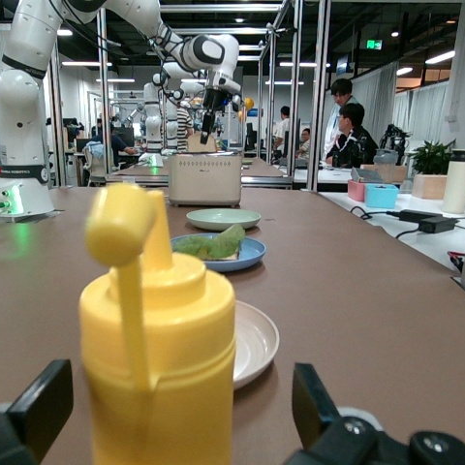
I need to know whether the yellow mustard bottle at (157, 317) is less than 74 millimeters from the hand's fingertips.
Yep.
